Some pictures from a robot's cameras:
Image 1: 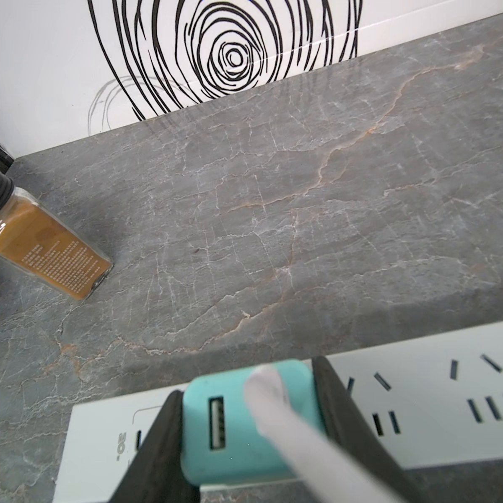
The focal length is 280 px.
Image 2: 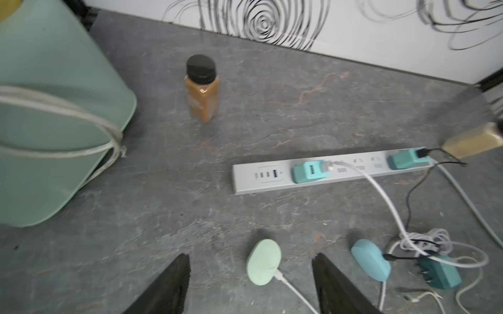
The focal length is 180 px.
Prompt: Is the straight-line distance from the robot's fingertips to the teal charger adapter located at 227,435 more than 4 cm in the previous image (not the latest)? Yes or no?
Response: no

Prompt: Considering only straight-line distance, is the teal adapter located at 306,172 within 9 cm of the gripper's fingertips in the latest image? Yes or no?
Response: no

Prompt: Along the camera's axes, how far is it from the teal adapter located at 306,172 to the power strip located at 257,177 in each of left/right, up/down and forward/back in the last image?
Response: left 7.1 cm; down 0.9 cm; forward 3.2 cm

